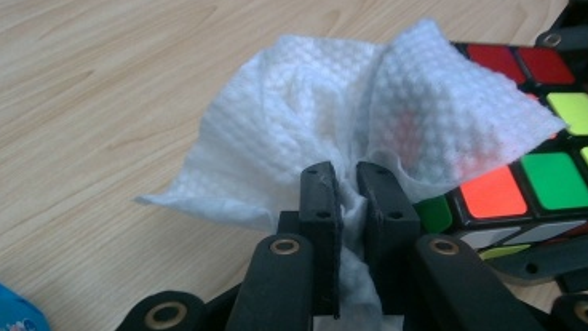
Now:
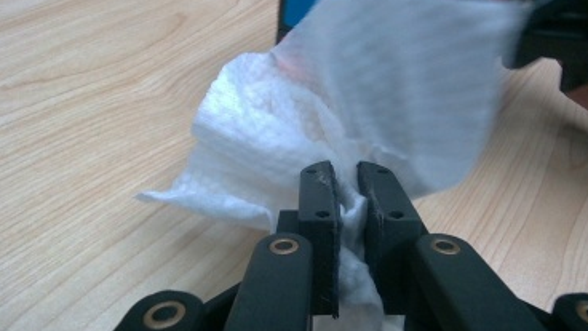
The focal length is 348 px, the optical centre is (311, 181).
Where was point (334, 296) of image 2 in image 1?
on the gripper
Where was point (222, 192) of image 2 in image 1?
moved
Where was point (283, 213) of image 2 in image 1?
on the gripper
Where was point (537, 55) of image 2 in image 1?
moved
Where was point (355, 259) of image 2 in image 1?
moved
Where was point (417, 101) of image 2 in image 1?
moved
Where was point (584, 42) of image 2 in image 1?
moved
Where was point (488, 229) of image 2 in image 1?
hidden
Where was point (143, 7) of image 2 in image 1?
[212, 58]
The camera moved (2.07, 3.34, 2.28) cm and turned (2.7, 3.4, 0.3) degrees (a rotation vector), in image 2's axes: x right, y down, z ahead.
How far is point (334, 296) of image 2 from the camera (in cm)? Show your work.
Same point in image 1: it moves with the camera, so can't triangulate
Estimated depth ≈ 8.0 cm
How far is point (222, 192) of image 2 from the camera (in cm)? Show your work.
Same point in image 1: it moved, so can't triangulate
Estimated depth ≈ 11.0 cm
